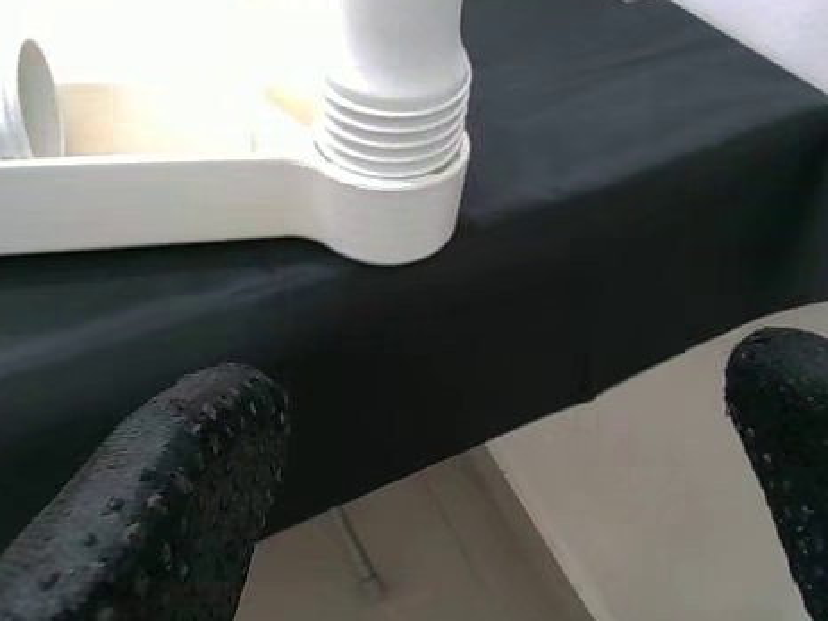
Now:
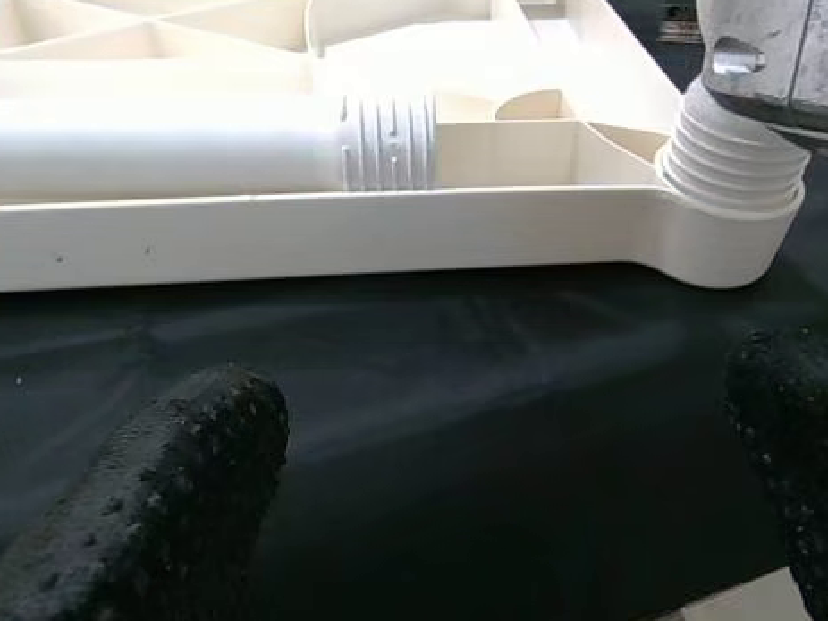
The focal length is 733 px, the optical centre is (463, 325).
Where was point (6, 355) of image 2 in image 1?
out of view
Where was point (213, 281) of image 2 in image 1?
out of view
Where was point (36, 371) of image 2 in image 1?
out of view
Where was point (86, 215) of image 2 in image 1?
out of view
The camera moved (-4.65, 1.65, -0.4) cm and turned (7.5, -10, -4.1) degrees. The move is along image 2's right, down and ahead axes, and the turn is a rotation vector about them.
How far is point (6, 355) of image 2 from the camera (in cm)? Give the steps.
In image 1: out of view, so can't triangulate
Depth ~ 21.8 cm
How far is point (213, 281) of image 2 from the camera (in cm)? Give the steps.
In image 1: out of view, so can't triangulate
Depth ~ 24.1 cm
